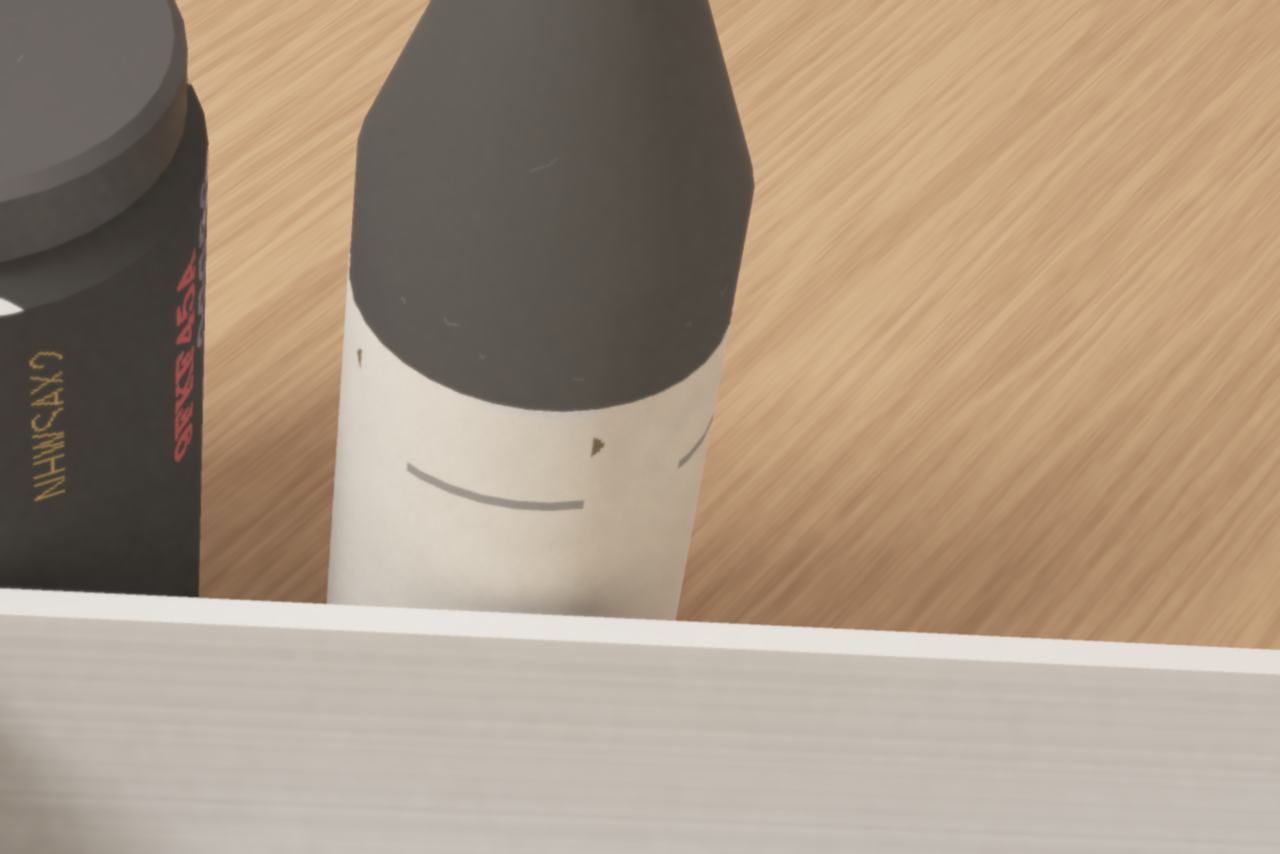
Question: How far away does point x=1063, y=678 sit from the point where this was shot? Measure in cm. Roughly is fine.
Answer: Approx. 47 centimetres

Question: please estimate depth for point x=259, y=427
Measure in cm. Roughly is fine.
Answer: Approx. 59 centimetres

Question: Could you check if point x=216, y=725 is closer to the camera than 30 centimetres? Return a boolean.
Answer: False

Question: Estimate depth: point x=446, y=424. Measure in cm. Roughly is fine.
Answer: Approx. 45 centimetres

